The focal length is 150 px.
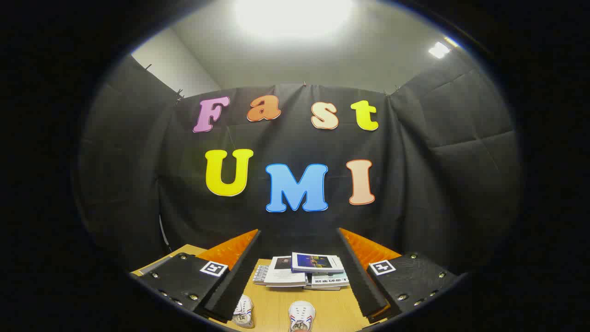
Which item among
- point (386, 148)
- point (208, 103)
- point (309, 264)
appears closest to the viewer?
point (309, 264)

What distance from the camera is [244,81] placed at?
6.727ft

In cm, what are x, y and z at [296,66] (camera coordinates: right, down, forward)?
(-4.7, -182.7, 175.4)

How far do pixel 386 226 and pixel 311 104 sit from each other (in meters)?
1.034

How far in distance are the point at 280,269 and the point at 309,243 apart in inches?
11.23

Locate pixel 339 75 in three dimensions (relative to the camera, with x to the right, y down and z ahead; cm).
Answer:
(61.1, -170.3, 181.4)

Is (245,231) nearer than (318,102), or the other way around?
(245,231)

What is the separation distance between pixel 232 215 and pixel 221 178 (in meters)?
0.268

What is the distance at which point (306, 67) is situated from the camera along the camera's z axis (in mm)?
1745

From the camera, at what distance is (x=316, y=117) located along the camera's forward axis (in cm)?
90.7

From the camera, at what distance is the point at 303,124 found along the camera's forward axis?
904mm

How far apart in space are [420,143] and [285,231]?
989 millimetres

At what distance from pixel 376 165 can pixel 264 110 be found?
0.841m

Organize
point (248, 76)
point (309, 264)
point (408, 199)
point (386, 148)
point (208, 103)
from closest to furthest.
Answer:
point (309, 264) < point (408, 199) < point (386, 148) < point (208, 103) < point (248, 76)

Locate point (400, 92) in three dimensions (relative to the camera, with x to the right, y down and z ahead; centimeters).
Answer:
(73.4, -66.5, 76.8)

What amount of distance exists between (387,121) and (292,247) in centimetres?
113.4

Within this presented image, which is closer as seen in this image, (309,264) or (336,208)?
(309,264)

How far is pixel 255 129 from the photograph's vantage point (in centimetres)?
90.9

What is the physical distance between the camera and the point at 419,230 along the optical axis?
24.44 inches

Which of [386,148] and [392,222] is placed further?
[386,148]

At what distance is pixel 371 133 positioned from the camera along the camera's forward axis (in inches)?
35.12

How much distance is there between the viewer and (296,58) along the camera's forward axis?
1612mm

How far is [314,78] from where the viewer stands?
6.393 feet
